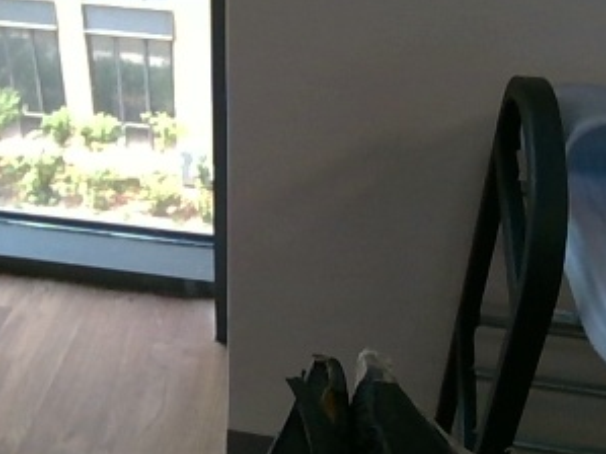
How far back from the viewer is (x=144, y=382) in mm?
1027

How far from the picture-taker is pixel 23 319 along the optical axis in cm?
111.7

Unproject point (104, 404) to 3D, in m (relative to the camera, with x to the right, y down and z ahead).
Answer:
(-0.245, 0.218, 0.992)

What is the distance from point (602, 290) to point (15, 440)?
767mm

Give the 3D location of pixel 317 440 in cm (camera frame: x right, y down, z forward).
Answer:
(0.1, 2.1, 8.0)

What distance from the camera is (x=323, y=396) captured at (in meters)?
0.09

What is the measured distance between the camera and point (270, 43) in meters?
0.56

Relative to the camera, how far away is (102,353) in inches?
41.96

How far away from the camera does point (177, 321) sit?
1127mm

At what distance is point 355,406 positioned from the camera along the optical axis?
8.8cm

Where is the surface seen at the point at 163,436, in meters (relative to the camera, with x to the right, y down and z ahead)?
(-0.166, 0.247, 0.953)

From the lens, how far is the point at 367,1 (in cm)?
52.8

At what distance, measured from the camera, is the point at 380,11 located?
1.742 feet
